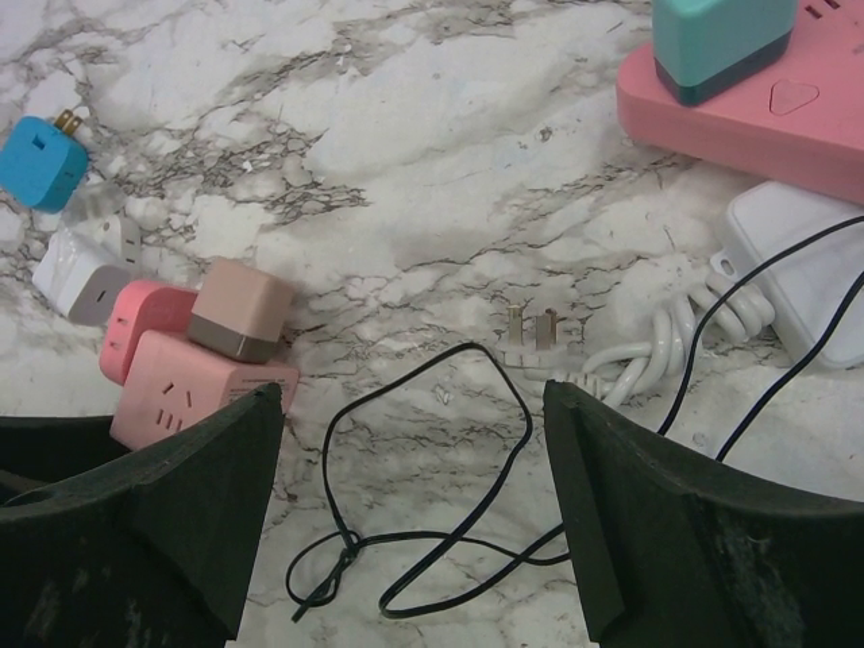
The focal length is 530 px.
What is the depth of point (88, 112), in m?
0.39
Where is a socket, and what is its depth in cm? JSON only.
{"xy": [729, 128], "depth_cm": 19.9}
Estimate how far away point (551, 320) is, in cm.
23.9
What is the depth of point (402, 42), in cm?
31.1
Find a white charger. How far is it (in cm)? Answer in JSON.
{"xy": [80, 277], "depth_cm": 30.5}
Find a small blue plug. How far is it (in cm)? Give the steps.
Location: (43, 161)
Edge pixels: (44, 119), (44, 211)
Size in pixels = 211 - 119 = 92 px
Physical size ≈ 6.8 cm
Depth = focal length × physical size / size in pixels = 530 × 6.8 / 92 = 39.2 cm
